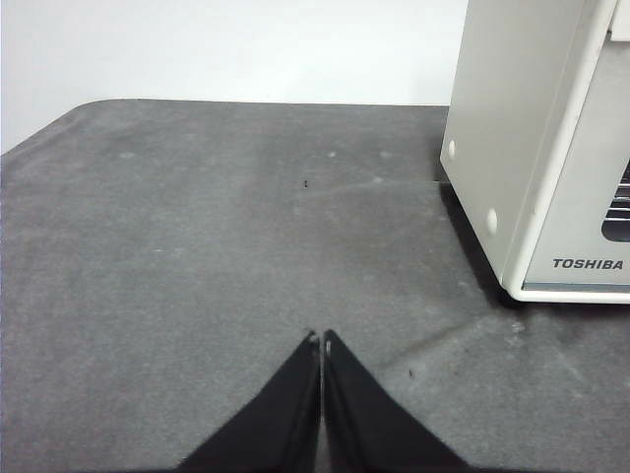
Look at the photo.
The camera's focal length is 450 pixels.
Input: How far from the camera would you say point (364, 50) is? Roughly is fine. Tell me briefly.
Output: About 25in from the camera.
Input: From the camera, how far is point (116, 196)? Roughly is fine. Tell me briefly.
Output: 17in.
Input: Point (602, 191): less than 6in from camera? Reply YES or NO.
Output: NO
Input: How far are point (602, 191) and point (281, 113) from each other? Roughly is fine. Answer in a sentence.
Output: They're about 19in apart.
